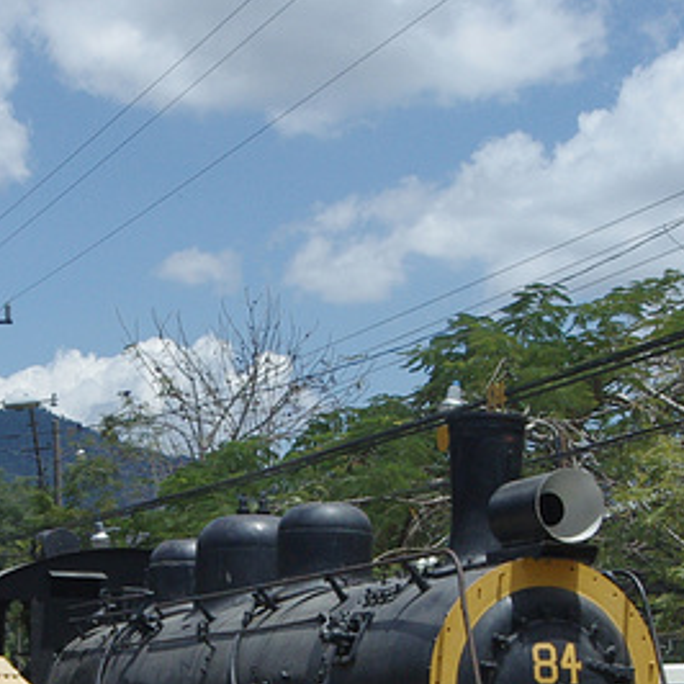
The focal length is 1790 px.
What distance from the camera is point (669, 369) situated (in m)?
22.6

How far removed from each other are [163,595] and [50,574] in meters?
1.69

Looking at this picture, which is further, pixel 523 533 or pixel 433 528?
pixel 433 528

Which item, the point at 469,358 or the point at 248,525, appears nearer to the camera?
the point at 248,525

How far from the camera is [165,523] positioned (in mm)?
27694

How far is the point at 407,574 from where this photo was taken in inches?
467

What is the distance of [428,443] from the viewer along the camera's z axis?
2430 centimetres

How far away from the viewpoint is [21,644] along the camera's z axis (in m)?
18.9

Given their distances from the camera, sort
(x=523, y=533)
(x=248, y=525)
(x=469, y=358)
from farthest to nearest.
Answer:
(x=469, y=358), (x=248, y=525), (x=523, y=533)

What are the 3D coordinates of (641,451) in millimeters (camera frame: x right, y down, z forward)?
(3888, 1419, 23202)

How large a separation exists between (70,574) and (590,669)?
27.1 feet

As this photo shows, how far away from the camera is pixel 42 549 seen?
61.7 ft

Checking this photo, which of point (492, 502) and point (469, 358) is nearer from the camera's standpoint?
point (492, 502)

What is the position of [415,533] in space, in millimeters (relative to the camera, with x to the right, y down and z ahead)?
(1016, 2651, 24668)

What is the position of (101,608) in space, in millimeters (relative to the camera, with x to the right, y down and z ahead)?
(-2414, 2665, 17795)

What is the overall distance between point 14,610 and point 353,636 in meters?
8.42

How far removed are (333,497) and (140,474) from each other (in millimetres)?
12648

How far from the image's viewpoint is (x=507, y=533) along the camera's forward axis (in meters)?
11.3

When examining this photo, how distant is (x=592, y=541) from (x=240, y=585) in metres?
4.27

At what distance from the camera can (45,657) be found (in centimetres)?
1776

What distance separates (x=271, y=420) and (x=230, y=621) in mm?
19763

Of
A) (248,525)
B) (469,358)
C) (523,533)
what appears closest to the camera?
(523,533)

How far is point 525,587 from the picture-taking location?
11108 mm
